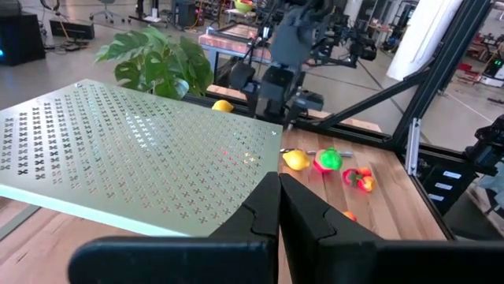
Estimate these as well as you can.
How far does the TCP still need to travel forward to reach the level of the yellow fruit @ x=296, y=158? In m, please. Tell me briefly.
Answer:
0.406 metres along the approach axis.
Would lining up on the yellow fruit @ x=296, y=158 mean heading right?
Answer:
yes
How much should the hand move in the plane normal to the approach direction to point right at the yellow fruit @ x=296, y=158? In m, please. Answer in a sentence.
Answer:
The gripper should go 0.080 metres to the right and 0.160 metres down.
